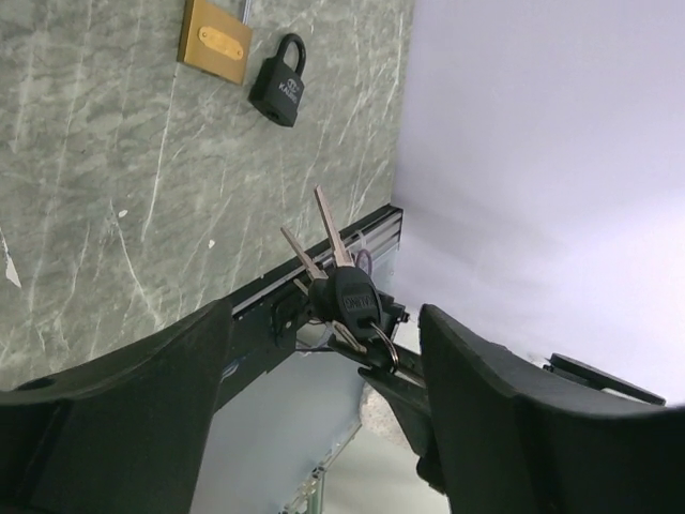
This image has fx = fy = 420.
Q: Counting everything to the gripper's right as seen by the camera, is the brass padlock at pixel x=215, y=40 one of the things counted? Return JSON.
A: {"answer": "no"}
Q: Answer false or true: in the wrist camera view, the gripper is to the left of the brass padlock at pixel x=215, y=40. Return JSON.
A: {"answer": "false"}
